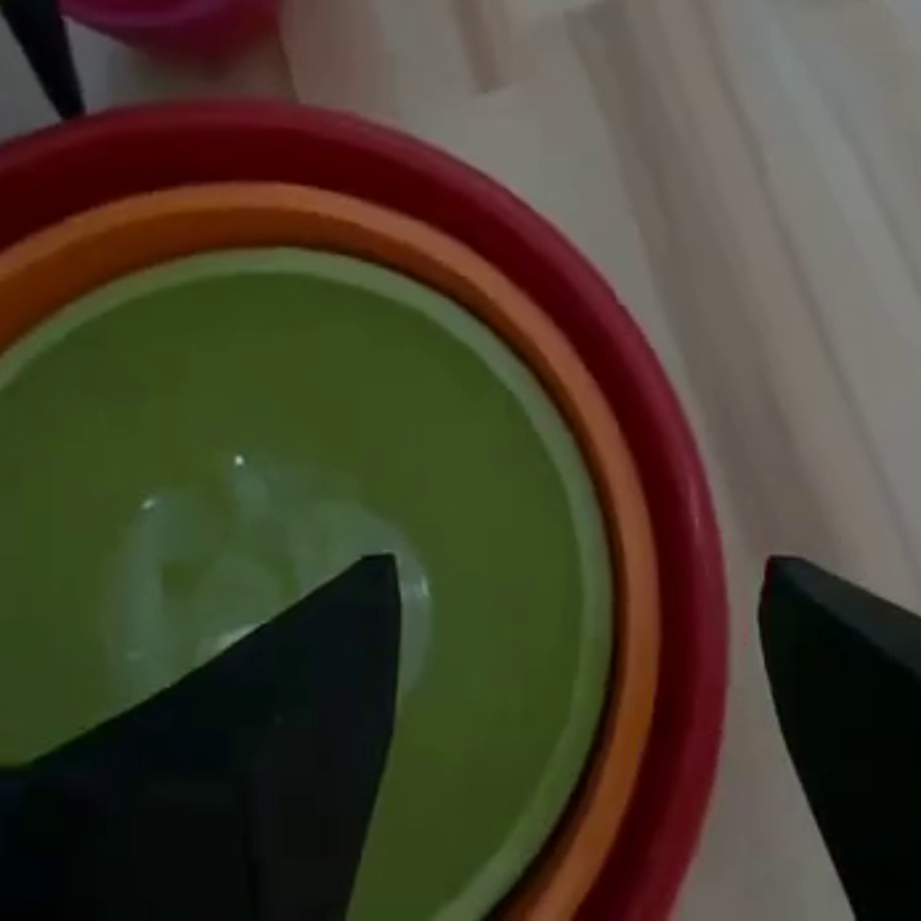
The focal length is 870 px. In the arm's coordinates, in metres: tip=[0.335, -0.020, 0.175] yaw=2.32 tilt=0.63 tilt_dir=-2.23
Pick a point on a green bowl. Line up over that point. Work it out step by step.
Green bowl: pixel (237, 497)
Spot straight below the gripper: (583, 633)
Gap right in the picture ~ -0.106 m
Gap up in the picture ~ 0.044 m
Picture right, in the arm's axes = (cos(yaw), sin(yaw)) = (cos(2.32), sin(2.32)) = (-0.681, 0.732)
Picture up, in the arm's axes = (-sin(yaw), cos(yaw)) = (-0.732, -0.681)
Move = gap right * picture right + gap up * picture up = -0.106 * (-0.681, 0.732) + 0.044 * (-0.732, -0.681) = (0.040, -0.108) m
Target = tip + move = (0.335, -0.020) + (0.040, -0.108) = (0.375, -0.128) m
Distance to move = sqrt(0.040**2 + (-0.108)**2) = 0.115 m
Lined up already (within 0.02 m)? 0.115 >= 0.02, so no
